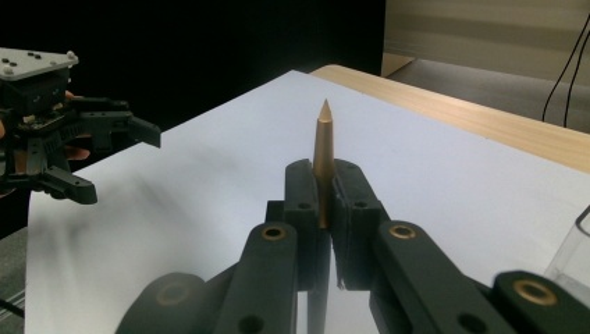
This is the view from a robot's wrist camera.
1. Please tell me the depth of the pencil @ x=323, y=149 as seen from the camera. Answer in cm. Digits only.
9.4
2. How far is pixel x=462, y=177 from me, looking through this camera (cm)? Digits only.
32.2
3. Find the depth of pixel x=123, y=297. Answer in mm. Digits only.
282
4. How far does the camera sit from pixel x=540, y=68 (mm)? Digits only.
1217
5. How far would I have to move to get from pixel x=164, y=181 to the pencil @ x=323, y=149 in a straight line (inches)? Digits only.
14.5
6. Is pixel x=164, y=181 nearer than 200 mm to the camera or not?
No.
